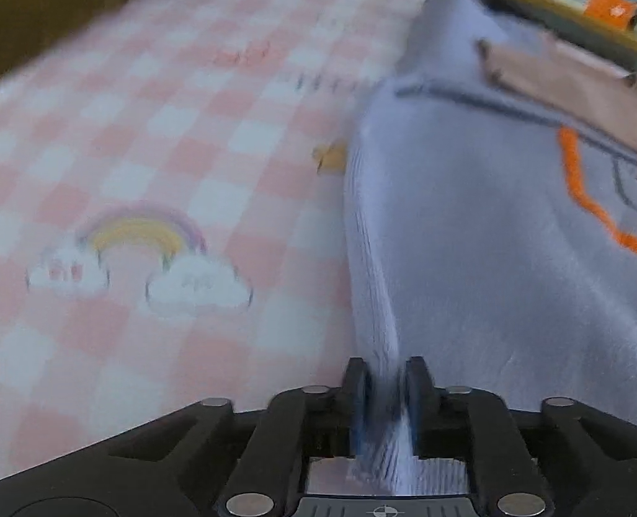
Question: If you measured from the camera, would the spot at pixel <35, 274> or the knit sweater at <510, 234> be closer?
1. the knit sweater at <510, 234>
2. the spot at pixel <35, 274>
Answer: 2. the spot at pixel <35, 274>

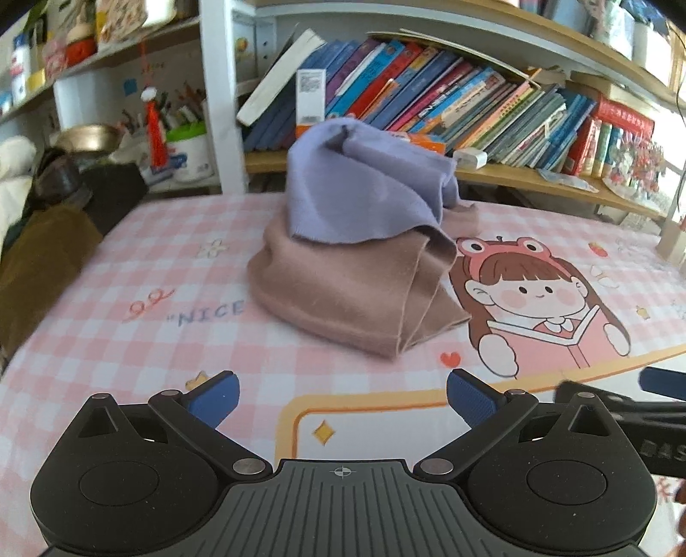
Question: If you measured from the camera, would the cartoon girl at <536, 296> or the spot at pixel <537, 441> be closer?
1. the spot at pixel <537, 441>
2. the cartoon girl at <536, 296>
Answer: 1. the spot at pixel <537, 441>

